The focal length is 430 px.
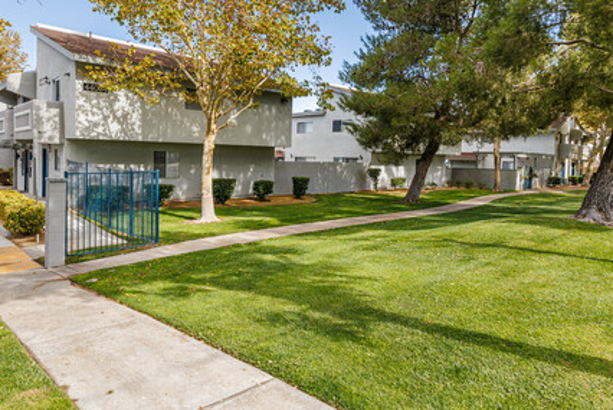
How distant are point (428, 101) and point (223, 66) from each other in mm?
8507

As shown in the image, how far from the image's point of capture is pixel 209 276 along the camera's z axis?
7.65 metres

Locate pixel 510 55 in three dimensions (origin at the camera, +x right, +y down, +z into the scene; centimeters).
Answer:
(507, -374, 1065)

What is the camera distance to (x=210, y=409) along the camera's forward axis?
3.61 meters

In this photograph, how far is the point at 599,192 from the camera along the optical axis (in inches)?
512

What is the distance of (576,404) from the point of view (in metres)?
3.64

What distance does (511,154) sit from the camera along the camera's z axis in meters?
38.7

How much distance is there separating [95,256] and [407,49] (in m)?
14.3

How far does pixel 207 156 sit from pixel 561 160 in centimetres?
4240

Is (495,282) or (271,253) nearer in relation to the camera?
(495,282)

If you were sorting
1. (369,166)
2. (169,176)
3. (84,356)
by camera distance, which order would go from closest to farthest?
1. (84,356)
2. (169,176)
3. (369,166)

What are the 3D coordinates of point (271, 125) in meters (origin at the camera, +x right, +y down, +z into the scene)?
(-1.84, -4.13, 22.16)

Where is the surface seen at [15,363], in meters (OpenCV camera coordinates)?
(-2.94, 1.59, 4.37)

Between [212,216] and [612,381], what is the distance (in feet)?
40.0

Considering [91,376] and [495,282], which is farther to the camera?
[495,282]

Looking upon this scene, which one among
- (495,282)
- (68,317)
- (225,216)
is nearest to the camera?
(68,317)

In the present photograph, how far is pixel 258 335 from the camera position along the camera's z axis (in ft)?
16.5

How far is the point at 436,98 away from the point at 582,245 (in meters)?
9.21

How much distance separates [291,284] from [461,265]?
3381 mm

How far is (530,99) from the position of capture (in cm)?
1571

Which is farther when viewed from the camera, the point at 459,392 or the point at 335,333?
the point at 335,333

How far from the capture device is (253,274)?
7800mm

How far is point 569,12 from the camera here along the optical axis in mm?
9887
